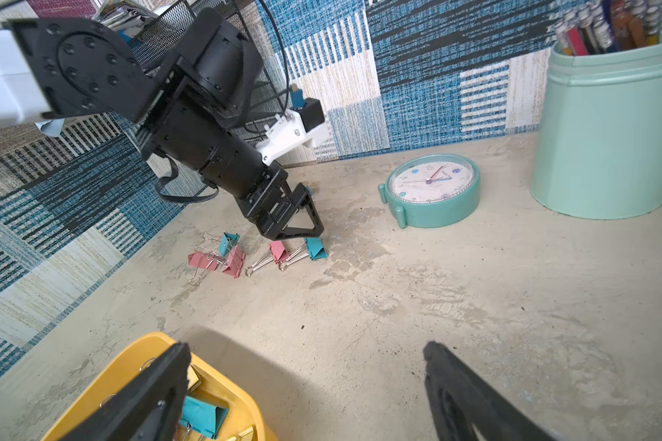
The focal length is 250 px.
Q1. Need to know: does aligning with the teal clip at (203, 415) require a leftward move of the jaws? Yes or no?
A1. Yes.

Q2. I'd like the distance from the camera to the round teal clock. (in millimeters)
A2. 353

Q3. up or down in the cam view to aim at the teal clip at (203, 415)
A3. down

Q4. Still short of the teal clip at (203, 415) after the jaws advance 50 mm straight ahead? Yes or no?
A4. Yes.

Q5. Where's the round teal clock relative to the claw, left or right?
A5. right

